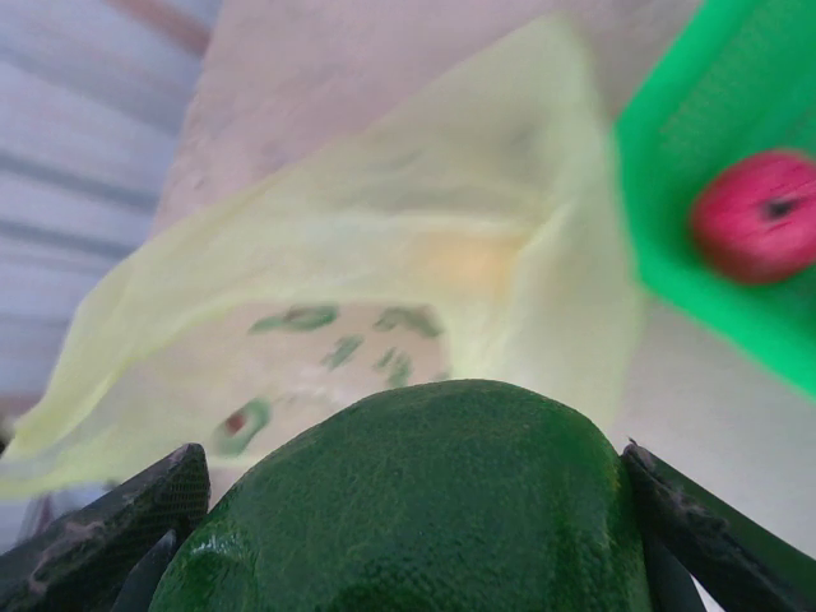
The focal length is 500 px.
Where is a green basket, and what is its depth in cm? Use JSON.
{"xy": [729, 96], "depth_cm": 26.1}
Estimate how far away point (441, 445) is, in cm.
6.9
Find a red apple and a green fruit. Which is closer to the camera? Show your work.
Red apple: at (755, 213), depth ≈ 23.9 cm
Green fruit: at (468, 496), depth ≈ 6.2 cm
Depths: 6.2 < 23.9
Closer to the camera: green fruit
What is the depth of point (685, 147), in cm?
26.3
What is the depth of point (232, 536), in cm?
6.1
